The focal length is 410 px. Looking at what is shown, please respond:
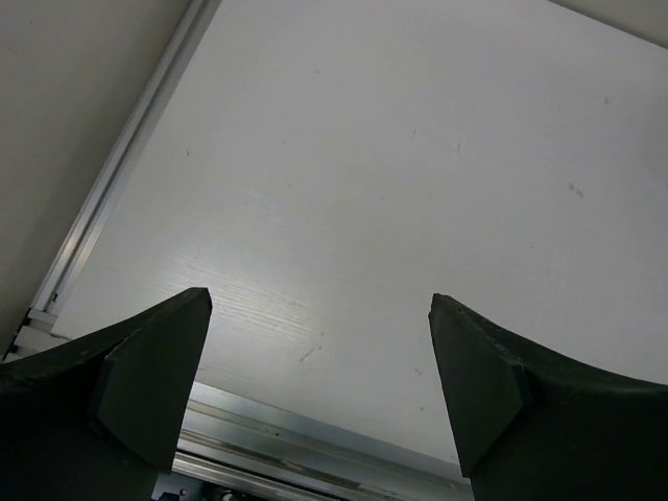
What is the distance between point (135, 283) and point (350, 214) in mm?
255

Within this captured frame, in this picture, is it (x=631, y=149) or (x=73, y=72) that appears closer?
(x=73, y=72)

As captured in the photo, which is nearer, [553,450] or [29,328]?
[553,450]

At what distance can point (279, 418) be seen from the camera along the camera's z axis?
17.06 inches

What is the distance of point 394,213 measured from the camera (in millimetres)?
507

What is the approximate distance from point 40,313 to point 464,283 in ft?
1.562

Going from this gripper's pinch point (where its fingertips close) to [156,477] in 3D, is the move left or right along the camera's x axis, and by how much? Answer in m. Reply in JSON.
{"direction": "left", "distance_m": 0.042}

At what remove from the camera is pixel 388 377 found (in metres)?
0.459

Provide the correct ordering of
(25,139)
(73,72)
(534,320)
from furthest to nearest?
(534,320) → (73,72) → (25,139)

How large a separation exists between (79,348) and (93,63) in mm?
465

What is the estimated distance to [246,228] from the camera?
1.559 ft

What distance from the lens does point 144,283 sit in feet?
1.456

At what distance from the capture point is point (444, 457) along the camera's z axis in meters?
0.448

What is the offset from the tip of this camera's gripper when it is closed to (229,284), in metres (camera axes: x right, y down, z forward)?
(-0.111, 0.017, 0.308)

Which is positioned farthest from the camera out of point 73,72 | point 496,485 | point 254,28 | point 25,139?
point 254,28

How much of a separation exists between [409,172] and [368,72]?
0.153 metres

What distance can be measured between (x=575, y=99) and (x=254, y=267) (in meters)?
0.525

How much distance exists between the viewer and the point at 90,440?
0.078m

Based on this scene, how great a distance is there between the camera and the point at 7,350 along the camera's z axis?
1.386 feet

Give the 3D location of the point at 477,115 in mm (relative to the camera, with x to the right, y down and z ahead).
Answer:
(198, -192, 563)

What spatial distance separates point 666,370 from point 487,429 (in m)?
0.576

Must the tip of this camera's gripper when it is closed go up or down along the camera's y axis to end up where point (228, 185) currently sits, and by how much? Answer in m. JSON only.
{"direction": "up", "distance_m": 0.098}

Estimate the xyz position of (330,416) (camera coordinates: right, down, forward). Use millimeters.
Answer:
(-4, 175, 440)

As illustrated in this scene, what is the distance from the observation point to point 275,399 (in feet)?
1.432

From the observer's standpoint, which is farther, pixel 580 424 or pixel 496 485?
pixel 496 485

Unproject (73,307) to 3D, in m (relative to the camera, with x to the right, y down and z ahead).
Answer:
(-0.275, 0.056, 0.428)

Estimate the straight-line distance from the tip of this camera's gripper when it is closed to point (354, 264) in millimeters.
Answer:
336
